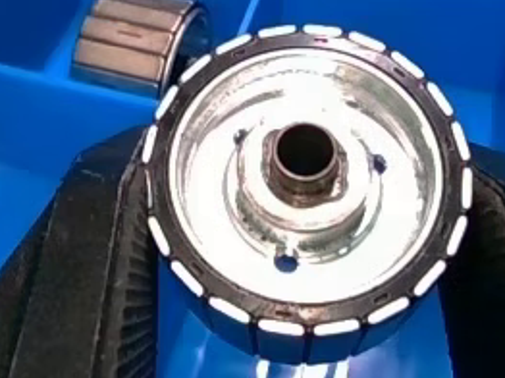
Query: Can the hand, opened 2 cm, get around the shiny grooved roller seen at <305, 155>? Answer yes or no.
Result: no
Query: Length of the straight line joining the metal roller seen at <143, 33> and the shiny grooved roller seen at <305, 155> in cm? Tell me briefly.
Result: Roughly 7.2 cm in a straight line.
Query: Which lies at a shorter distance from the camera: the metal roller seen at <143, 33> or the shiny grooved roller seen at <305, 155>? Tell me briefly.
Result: The closer one is the shiny grooved roller.
